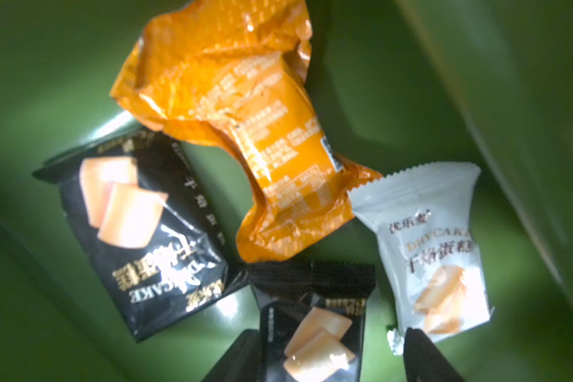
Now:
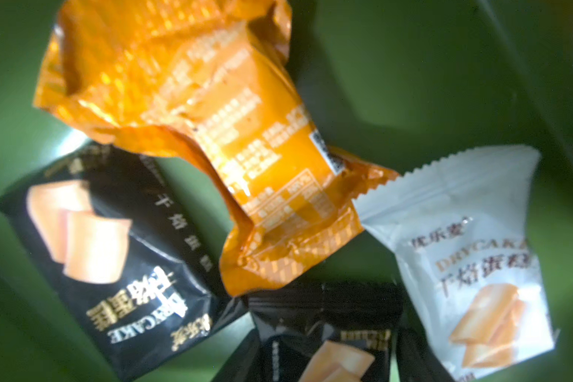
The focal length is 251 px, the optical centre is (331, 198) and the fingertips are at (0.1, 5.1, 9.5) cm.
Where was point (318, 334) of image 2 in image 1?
[307, 301]
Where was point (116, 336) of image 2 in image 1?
[136, 296]
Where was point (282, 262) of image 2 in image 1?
[286, 240]
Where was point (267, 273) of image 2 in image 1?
[273, 248]
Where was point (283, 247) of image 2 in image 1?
[288, 228]
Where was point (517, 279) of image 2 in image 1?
[463, 262]
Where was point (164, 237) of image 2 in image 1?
[191, 212]
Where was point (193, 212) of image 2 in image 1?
[211, 195]
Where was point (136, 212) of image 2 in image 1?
[172, 188]
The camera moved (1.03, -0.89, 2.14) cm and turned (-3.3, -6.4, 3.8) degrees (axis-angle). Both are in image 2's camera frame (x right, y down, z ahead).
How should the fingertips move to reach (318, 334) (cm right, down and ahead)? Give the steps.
Same point in image 1: (307, 301)
Lens distortion: small
Without the rotation = (307, 301) rotated by (3.3, 6.4, -3.8) degrees = (342, 285)
Shift in y = 285 - 334 = -49 px
Pixels from centre = 285 - 198 = 87 px
Depth = (focal length * move down - pixels from centre * move ahead) / shift = (251 * (-0.89) - 87 * 2.14) / (-49) = (-223.39 - 186.18) / (-49) = -409.57 / (-49) = 8.4 cm
Right of the camera ≈ -0.4 cm
Down from the camera ≈ 4.2 cm
From the fingertips = (right, down, depth) - fingertips = (-0.4, 4.2, 8.4) - (0.1, 5.1, 9.5) = (-0.5, -0.9, -1.1) cm
If I closed now, would that point be between the fingertips? maybe
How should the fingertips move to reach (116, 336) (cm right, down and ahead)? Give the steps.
Same point in image 1: (136, 296)
Lens distortion: small
Without the rotation = (136, 296) rotated by (3.3, 6.4, -3.8) degrees = (187, 284)
Shift in x = 187 - 116 = 71 px
Pixels from centre = 187 - 331 = -144 px
Depth = (focal length * move right - pixels from centre * move ahead) / shift = (251 * 1.03 - (-144) * 2.14) / 71 = (258.53 - (-308.16)) / 71 = 566.69 / 71 = 8.0 cm
Right of the camera ≈ -6.9 cm
Down from the camera ≈ 4.1 cm
From the fingertips = (right, down, depth) - fingertips = (-6.9, 4.1, 8.0) - (0.1, 5.1, 9.5) = (-7.0, -1.0, -1.5) cm
If I closed now, would that point be between the fingertips? no
